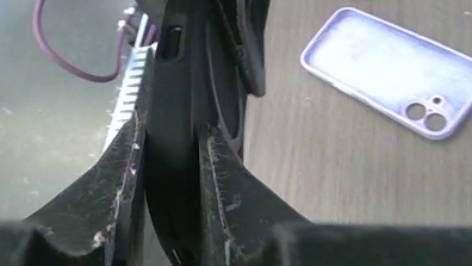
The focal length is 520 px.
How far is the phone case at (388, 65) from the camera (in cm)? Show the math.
True size ~ 15.5 cm
Edge pixels: (320, 29), (470, 108)
Apparent size = sqrt((470 - 320)**2 + (108 - 29)**2) = 170 px
Distance = focal length * true size / apparent size = 520 * 15.5 / 170 = 47.4 cm
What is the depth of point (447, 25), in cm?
45.4
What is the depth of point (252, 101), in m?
0.513
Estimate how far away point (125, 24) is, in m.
0.644
